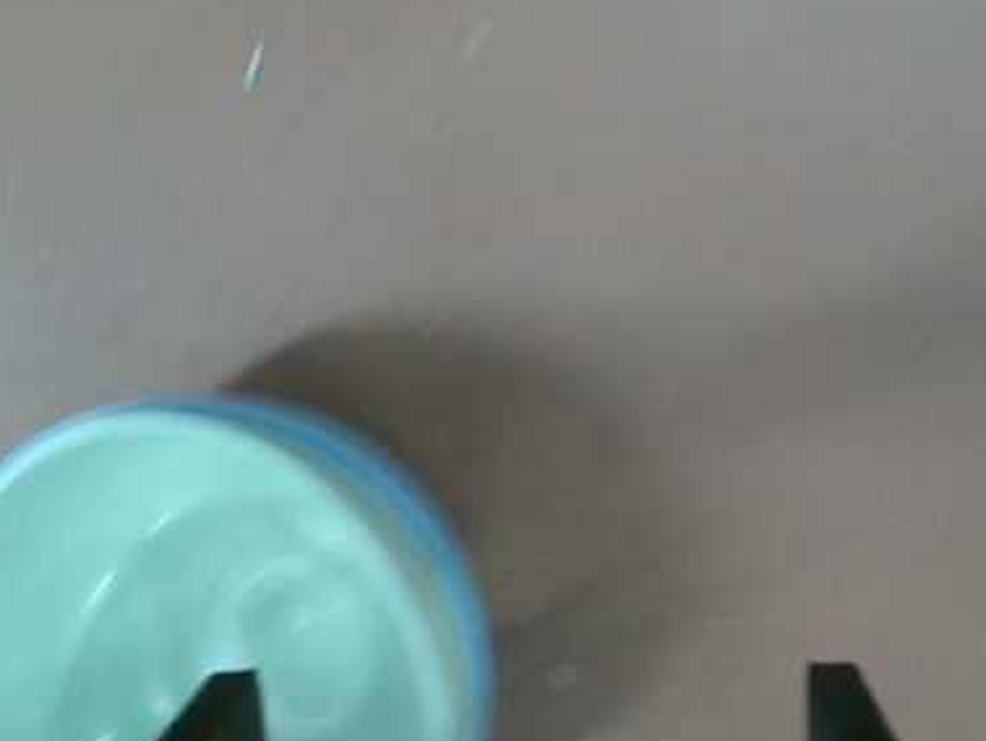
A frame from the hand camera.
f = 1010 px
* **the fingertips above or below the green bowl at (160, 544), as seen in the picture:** below
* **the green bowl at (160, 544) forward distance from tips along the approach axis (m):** 0.097
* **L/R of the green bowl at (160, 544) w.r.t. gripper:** left
